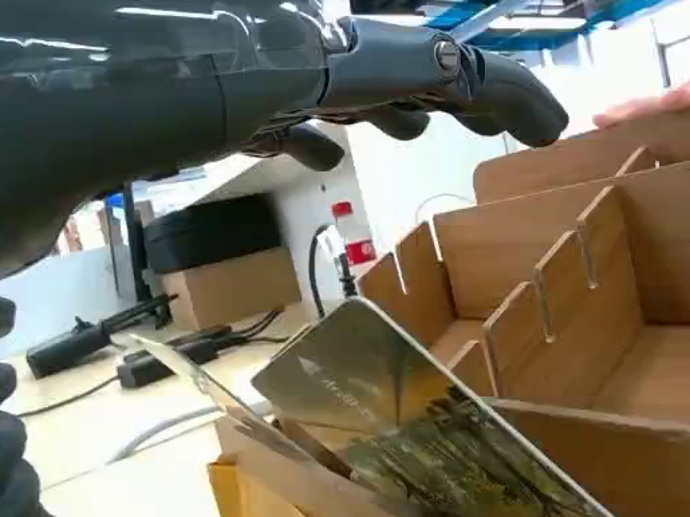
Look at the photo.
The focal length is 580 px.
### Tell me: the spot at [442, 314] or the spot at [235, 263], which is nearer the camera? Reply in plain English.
The spot at [442, 314] is nearer.

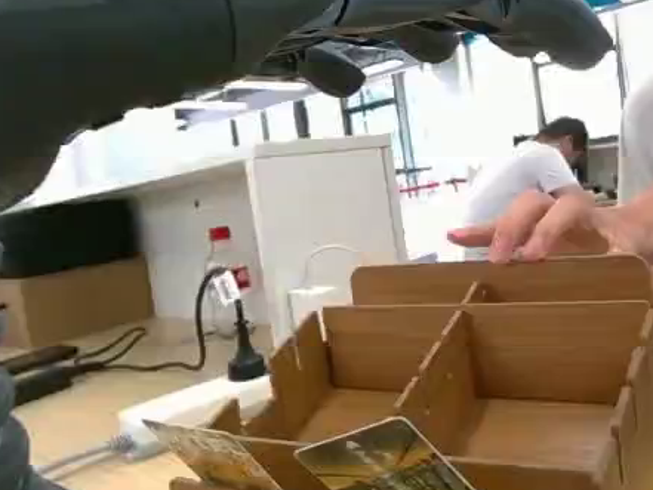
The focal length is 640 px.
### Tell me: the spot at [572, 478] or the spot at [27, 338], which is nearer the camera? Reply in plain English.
The spot at [572, 478] is nearer.

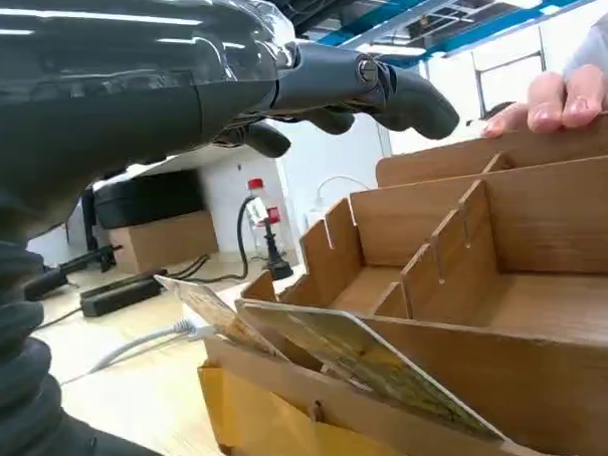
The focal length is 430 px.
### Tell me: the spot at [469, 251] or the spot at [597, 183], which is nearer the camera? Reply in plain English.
The spot at [597, 183] is nearer.

